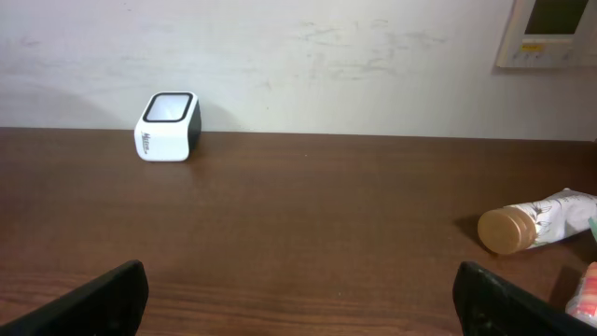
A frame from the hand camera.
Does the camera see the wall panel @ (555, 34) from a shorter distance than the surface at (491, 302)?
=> no
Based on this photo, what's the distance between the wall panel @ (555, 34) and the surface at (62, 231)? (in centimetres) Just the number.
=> 79.1
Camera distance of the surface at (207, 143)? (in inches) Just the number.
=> 23.3
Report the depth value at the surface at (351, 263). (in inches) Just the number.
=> 12.9
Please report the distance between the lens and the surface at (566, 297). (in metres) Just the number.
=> 0.291
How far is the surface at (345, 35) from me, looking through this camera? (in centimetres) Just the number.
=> 54.4
